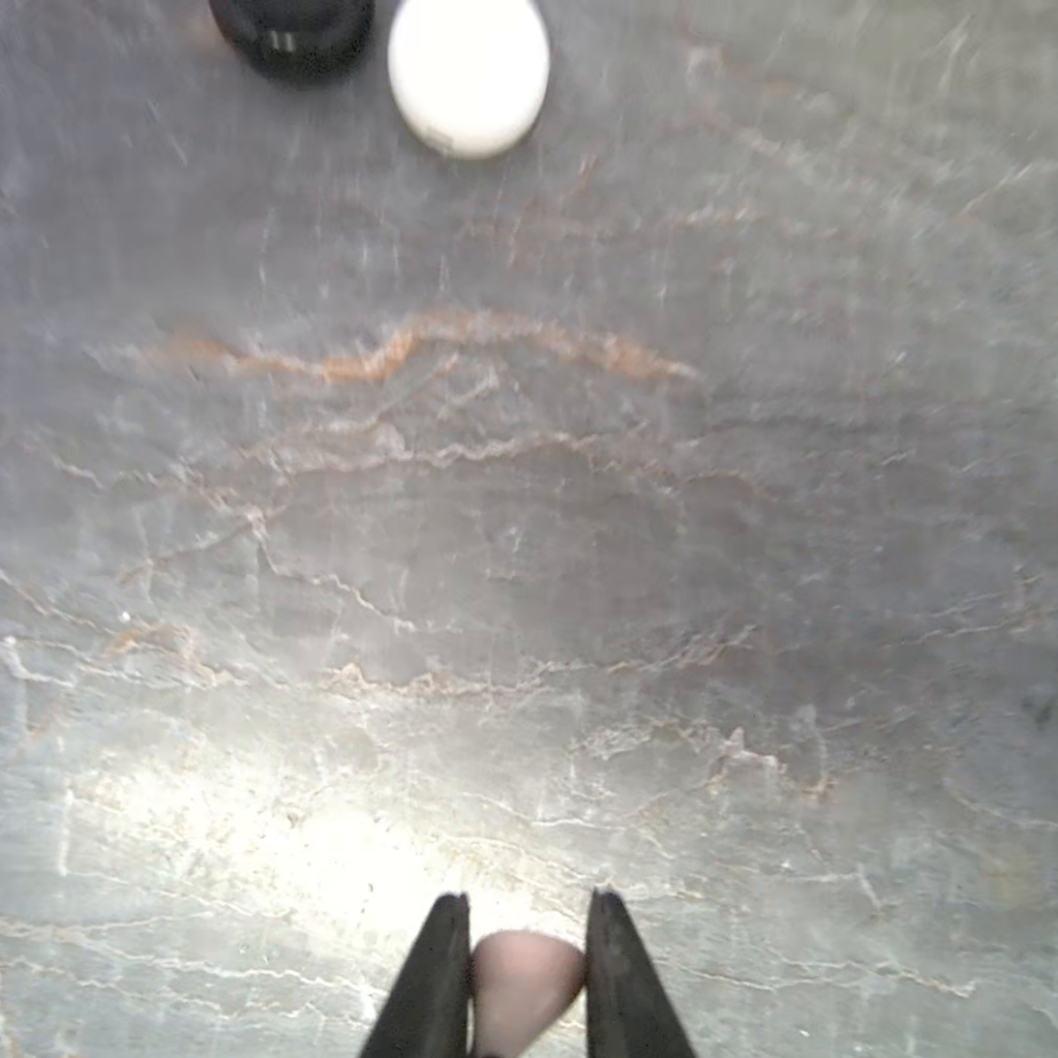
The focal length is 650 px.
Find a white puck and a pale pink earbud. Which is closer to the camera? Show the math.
White puck: at (467, 50), depth ≈ 20.2 cm
Pale pink earbud: at (525, 965), depth ≈ 9.2 cm
Compare the depths: 9.2 < 20.2
Closer: pale pink earbud
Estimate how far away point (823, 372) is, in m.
0.221
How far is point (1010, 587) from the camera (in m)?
0.223
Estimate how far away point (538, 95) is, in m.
0.207
